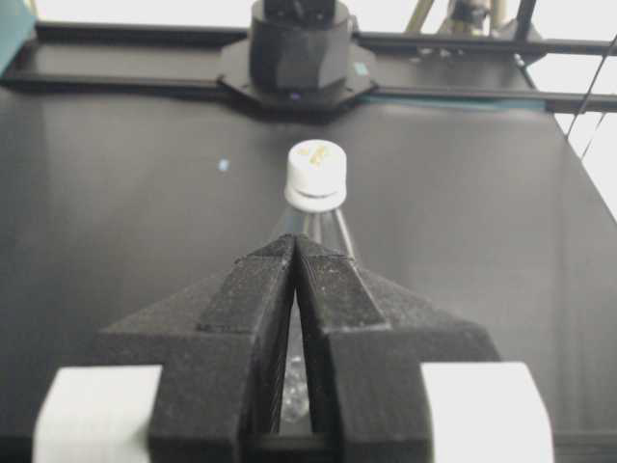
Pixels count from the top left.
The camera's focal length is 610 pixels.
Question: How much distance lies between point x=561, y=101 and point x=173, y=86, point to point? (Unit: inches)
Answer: 19 inches

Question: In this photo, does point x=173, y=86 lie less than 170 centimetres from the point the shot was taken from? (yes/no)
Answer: yes

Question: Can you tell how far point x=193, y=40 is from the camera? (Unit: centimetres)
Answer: 88 centimetres

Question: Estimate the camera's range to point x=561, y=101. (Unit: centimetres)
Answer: 75 centimetres

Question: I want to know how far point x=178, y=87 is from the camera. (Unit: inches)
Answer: 30 inches

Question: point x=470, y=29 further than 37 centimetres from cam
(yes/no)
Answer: yes

